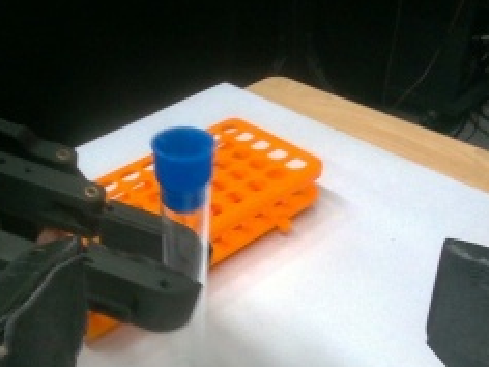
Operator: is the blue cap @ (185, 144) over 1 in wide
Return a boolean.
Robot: False
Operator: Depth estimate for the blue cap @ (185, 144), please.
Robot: I'd estimate 4.7 in.
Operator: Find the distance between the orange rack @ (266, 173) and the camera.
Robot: Its depth is about 14.8 in.
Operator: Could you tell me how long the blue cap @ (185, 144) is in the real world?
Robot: Best guess, 0.9 in.
